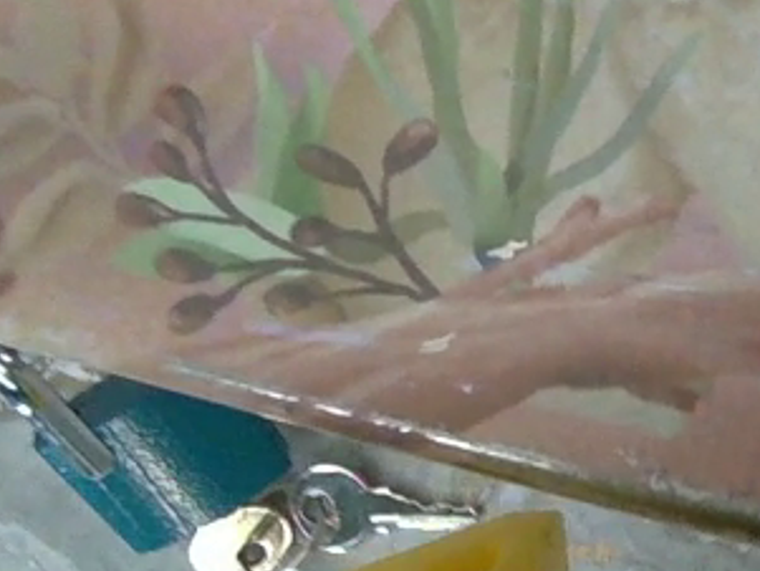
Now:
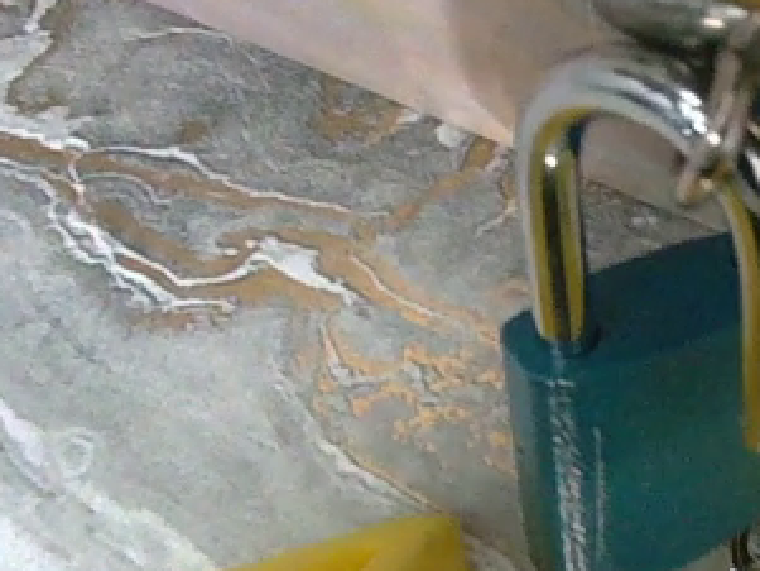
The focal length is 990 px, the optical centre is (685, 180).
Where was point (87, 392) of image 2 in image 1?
out of view
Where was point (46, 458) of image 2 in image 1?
out of view
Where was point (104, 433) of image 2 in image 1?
out of view
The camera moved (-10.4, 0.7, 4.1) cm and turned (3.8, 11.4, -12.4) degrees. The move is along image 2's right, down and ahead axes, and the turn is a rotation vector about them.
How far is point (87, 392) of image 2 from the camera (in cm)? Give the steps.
Same point in image 1: out of view, so can't triangulate
Depth ≈ 9.8 cm
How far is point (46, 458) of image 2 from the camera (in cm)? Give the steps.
Same point in image 1: out of view, so can't triangulate
Depth ≈ 9.6 cm
